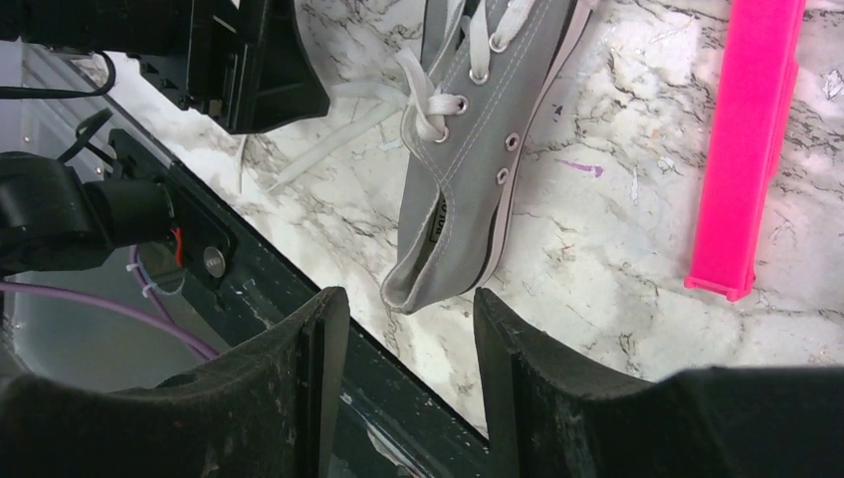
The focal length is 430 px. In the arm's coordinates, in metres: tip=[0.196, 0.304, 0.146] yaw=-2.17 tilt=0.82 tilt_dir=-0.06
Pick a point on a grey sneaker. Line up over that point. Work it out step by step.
Grey sneaker: at (494, 70)
Where the gripper would land: (522, 235)
Offset right in the picture: about 0.000 m
Offset up in the picture: about 0.087 m
Picture right, in the arm's axes = (cos(yaw), sin(yaw)) = (cos(-2.17), sin(-2.17)) = (-0.564, -0.826)
Picture up, in the arm's axes = (-sin(yaw), cos(yaw)) = (0.826, -0.564)
Move = offset right * picture right + offset up * picture up = 0.000 * (-0.564, -0.826) + 0.087 * (0.826, -0.564) = (0.072, -0.049) m
New position = tip + move = (0.196, 0.304) + (0.072, -0.049) = (0.268, 0.255) m
Distance to move = sqrt(0.072^2 + (-0.049)^2) = 0.087 m
Lined up before the move (within 0.02 m)? 0.087 >= 0.02, so no
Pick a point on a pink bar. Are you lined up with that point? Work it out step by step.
Pink bar: at (760, 67)
Where the gripper would land: (522, 235)
Offset right in the picture: about 0.105 m
Offset up in the picture: about 0.084 m
Picture right, in the arm's axes = (cos(yaw), sin(yaw)) = (cos(-2.17), sin(-2.17)) = (-0.564, -0.826)
Picture up, in the arm's axes = (-sin(yaw), cos(yaw)) = (0.826, -0.564)
Move = offset right * picture right + offset up * picture up = 0.105 * (-0.564, -0.826) + 0.084 * (0.826, -0.564) = (0.010, -0.134) m
New position = tip + move = (0.196, 0.304) + (0.010, -0.134) = (0.206, 0.170) m
Distance to move = sqrt(0.010^2 + (-0.134)^2) = 0.134 m
Lined up (within 0.02 m)? 0.134 >= 0.02, so no
